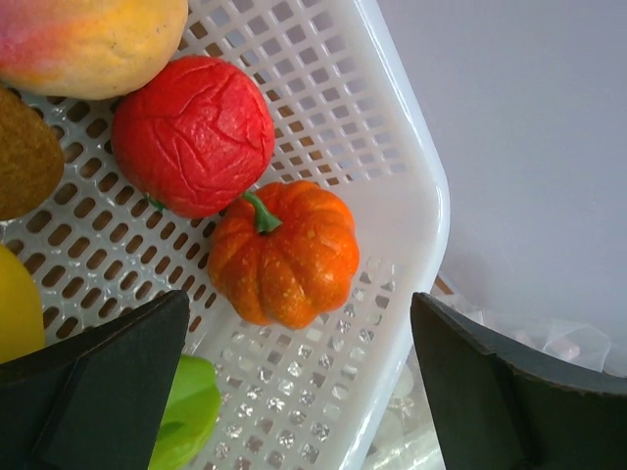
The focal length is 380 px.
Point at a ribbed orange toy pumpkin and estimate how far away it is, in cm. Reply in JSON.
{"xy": [284, 257], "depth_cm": 18.2}
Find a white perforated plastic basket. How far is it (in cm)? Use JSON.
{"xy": [306, 392], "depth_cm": 19.9}
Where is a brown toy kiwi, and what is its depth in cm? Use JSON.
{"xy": [31, 154], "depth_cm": 11.7}
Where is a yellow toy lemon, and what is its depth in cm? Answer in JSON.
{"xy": [23, 338], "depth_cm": 11.7}
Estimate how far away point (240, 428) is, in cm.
19.8
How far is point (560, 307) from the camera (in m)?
0.417
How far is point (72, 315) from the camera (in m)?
0.174
